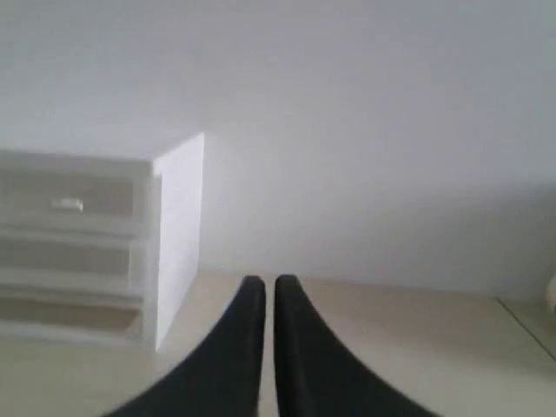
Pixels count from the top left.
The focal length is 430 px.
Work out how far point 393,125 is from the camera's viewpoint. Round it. 24 inches
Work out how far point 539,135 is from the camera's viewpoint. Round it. 24 inches
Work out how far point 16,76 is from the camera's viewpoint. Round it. 24 inches
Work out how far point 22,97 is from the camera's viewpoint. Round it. 24 inches
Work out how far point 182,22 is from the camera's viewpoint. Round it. 23 inches
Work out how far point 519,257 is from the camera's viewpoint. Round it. 26 inches
